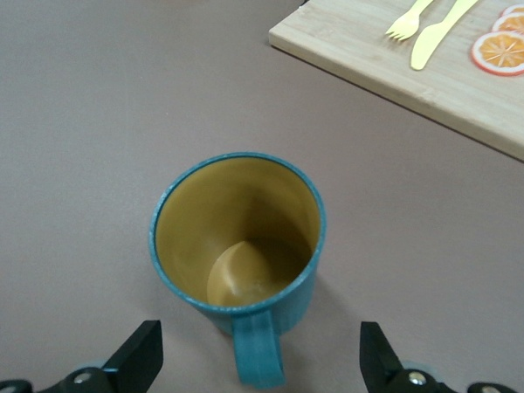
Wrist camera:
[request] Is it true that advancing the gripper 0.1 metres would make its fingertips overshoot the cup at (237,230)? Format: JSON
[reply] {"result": true}
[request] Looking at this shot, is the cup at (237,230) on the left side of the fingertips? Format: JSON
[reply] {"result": true}
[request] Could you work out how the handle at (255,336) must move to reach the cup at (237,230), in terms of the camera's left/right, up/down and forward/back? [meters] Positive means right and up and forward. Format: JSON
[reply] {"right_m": -0.02, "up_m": 0.04, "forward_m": 0.10}
